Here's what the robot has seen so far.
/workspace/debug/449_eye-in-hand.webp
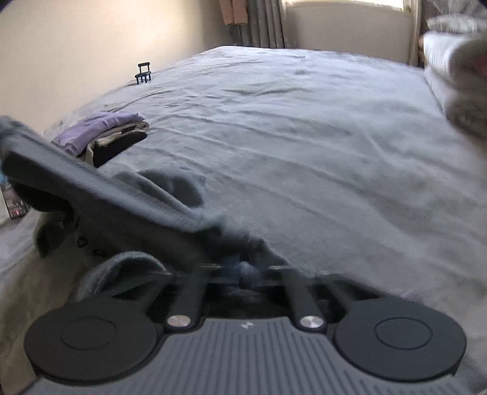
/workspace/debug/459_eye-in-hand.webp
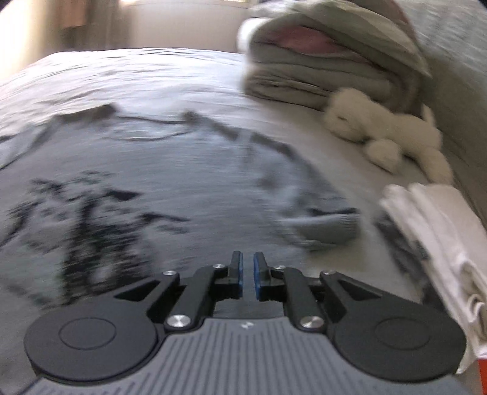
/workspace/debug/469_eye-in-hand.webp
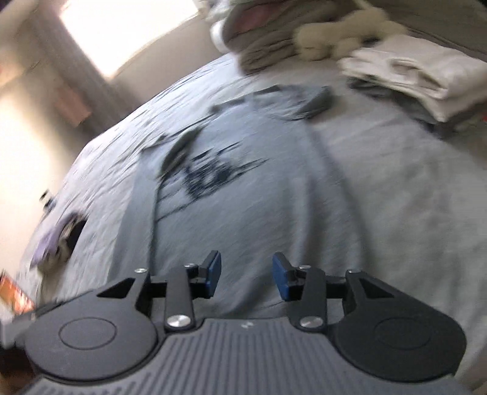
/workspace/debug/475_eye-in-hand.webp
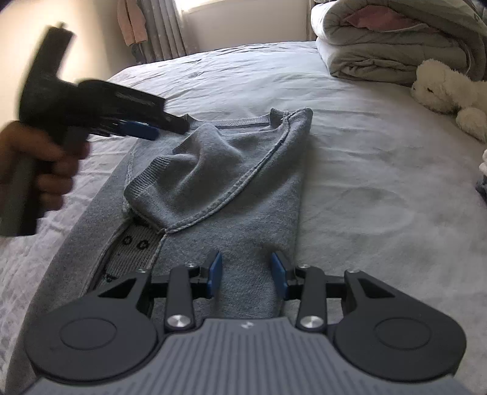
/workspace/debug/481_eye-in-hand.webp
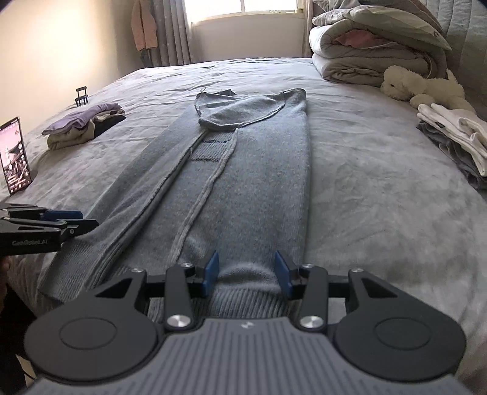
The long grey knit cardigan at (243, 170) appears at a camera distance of 25.1 centimetres.
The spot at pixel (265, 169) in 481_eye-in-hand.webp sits 24.9 centimetres from the camera.
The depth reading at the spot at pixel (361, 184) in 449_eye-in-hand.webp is 22.8 centimetres.
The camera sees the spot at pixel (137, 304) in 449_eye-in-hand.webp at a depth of 6.1 centimetres.
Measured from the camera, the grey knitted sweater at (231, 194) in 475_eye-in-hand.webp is 20.8 centimetres away.
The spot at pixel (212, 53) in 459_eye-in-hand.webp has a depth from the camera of 106.0 centimetres.
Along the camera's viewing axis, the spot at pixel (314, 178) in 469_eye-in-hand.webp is 25.0 centimetres out.
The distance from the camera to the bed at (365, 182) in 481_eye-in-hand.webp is 23.3 centimetres.
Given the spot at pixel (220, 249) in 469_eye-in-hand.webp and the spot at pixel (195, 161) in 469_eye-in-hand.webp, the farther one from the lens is the spot at pixel (195, 161) in 469_eye-in-hand.webp.
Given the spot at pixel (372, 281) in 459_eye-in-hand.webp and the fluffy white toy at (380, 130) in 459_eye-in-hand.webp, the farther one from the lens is the fluffy white toy at (380, 130) in 459_eye-in-hand.webp.
